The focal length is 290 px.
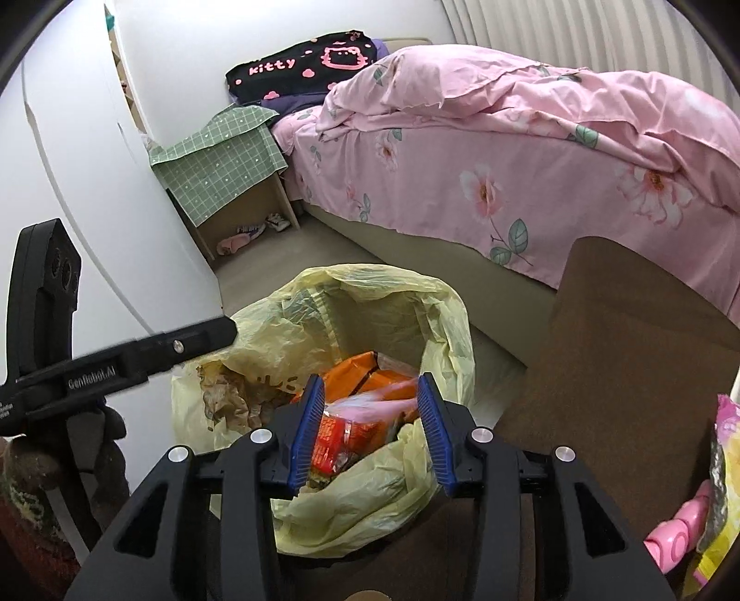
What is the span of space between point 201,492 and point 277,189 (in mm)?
1685

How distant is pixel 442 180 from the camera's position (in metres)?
0.537

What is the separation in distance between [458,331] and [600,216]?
0.988ft

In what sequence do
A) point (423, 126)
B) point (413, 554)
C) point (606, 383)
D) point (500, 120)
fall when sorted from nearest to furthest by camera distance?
1. point (413, 554)
2. point (606, 383)
3. point (500, 120)
4. point (423, 126)

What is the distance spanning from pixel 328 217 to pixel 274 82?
0.971 meters

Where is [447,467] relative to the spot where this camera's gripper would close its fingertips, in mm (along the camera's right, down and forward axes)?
(21, 7, -59)

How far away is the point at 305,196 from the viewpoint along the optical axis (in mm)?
1425

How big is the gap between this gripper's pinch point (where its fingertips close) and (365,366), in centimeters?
14.9

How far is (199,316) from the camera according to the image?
84.6 cm

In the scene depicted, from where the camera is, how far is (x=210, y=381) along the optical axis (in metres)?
0.217

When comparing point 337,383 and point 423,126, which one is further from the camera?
point 423,126

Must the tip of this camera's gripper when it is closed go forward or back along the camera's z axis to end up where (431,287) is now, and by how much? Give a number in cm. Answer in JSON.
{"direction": "forward", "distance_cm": 10.2}

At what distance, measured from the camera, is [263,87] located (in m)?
1.207

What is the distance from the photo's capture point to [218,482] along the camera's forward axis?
62 mm

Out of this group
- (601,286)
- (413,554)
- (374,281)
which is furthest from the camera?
(374,281)

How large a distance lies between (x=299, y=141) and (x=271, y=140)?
194 millimetres

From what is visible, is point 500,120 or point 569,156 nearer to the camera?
point 569,156

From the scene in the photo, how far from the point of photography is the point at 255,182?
1292 millimetres

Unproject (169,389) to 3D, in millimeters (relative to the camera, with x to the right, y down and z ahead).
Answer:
(-380, 149, 432)

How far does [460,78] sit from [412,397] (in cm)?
46.3

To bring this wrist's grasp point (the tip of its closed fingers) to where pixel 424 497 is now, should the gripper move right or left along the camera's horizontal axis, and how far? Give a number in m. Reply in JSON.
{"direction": "right", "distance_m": 0.028}

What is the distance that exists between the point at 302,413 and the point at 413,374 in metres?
0.193

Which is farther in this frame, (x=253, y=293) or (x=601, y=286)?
(x=253, y=293)

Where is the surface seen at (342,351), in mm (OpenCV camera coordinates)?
(-30, 44, 305)

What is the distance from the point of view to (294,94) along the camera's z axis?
4.252 ft

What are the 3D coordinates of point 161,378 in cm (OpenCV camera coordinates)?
(-39.2, 12.8, 42.3)

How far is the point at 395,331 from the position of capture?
280mm
